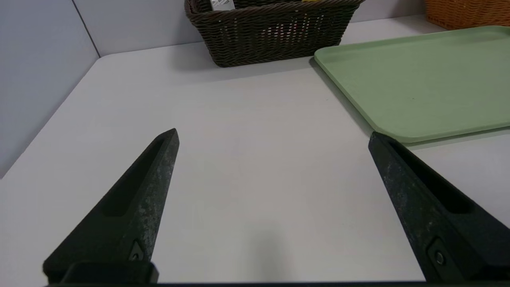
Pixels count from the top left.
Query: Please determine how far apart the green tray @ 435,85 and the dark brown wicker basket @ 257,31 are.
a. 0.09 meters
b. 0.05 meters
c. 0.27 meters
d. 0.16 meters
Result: c.
